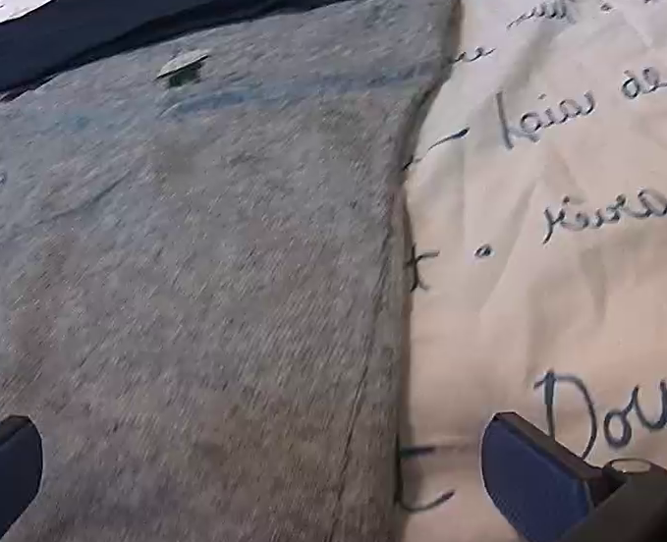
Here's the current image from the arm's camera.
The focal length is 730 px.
Prompt: dist the grey knitted sweater at pixel [126, 225] to the spot at pixel [103, 479]? Report lengths in centimeters. A rough figure will do.
Response: Approx. 11 centimeters.

Prompt: Do you think the spot at pixel [286, 427] or the spot at pixel [255, 251] is closer to the camera?
Response: The spot at pixel [286, 427].

Prompt: Which one is farther, camera-wise: the spot at pixel [413, 514] or the spot at pixel [232, 175]?
Response: The spot at pixel [232, 175].

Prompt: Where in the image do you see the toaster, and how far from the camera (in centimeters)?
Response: The camera can't see the toaster from here.

